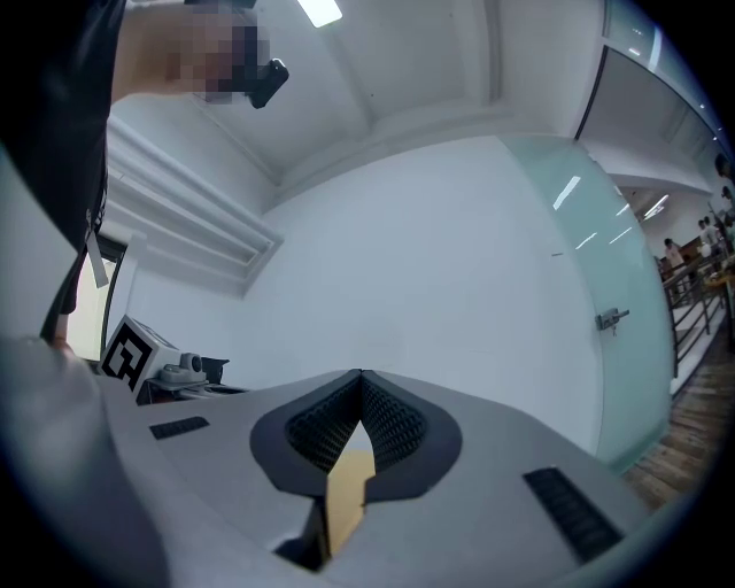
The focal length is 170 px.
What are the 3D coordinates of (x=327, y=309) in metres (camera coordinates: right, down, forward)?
(-0.243, 0.116, 1.050)

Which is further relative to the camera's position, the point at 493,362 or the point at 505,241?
the point at 505,241

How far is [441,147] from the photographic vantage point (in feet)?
3.486

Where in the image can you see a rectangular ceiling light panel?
(319,12)

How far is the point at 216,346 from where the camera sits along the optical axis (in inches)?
43.73

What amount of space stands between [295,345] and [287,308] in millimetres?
273

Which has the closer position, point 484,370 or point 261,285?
point 484,370

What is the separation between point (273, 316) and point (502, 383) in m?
1.466

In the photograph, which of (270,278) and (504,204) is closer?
(504,204)

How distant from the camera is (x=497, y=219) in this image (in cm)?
80.1

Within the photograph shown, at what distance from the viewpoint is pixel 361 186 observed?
1.223 meters

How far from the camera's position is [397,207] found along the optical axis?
1.053m

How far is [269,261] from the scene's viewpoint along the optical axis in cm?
139.6

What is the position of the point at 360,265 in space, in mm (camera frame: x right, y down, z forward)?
(-44, -152, 1042)

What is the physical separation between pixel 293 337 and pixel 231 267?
97.8cm

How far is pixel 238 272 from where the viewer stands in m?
1.429

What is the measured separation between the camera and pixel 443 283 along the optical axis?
83.7 centimetres

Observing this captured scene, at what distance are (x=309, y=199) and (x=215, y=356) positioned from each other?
1562 mm
